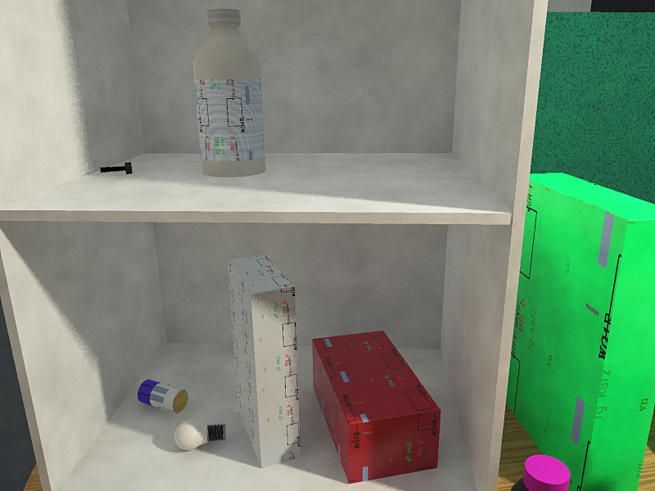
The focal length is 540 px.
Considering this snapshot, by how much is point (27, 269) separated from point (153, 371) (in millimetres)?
274

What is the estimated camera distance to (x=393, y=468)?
490 millimetres

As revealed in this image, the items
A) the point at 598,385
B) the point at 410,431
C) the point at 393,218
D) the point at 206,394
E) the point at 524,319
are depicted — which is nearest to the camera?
the point at 393,218

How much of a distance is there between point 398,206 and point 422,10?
311 mm

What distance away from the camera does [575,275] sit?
0.457 m

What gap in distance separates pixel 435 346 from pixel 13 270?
503 millimetres

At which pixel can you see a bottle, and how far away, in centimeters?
(228,100), 48.4 centimeters

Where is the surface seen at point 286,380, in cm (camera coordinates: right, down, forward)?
(-3.7, 12.2, 48.8)

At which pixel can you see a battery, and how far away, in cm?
(163, 396), 58.2 cm

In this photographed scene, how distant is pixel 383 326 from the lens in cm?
71.3

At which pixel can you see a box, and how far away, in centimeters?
(265, 357), 47.3 centimeters

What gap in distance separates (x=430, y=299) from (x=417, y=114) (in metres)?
0.236

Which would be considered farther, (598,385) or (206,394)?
(206,394)

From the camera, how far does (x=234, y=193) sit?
1.436 feet

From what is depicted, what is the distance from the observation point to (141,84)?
0.638 m

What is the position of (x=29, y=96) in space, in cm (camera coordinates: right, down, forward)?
(-24.2, -12.1, 43.6)

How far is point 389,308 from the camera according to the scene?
0.704m

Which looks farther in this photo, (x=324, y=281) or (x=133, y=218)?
(x=324, y=281)

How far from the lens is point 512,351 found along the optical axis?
58.7 centimetres

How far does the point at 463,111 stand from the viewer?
1.856ft
